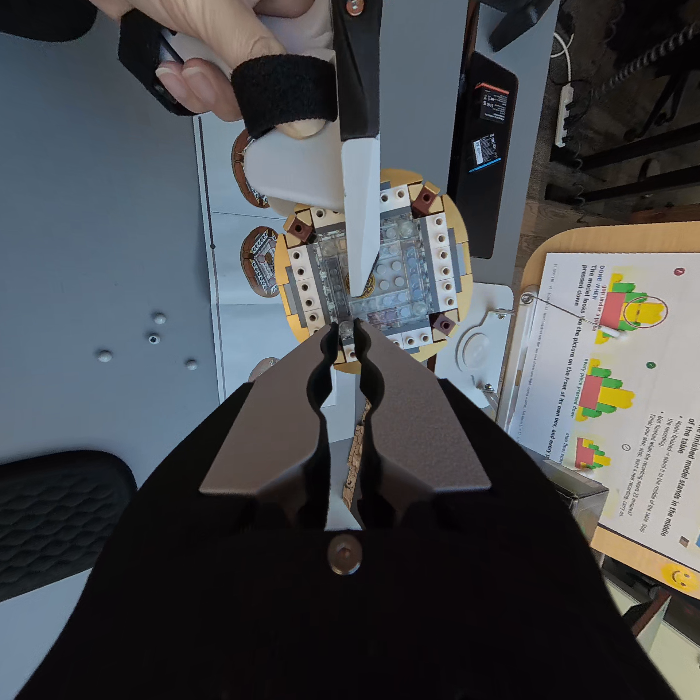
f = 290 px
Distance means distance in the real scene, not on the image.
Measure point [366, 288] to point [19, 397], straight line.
320 millimetres
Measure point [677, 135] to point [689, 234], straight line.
1740 millimetres
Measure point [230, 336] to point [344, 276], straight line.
216 millimetres
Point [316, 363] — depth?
104 millimetres
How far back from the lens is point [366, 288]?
150 millimetres
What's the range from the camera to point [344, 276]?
150 millimetres
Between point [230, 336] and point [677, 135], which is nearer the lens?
Point [230, 336]
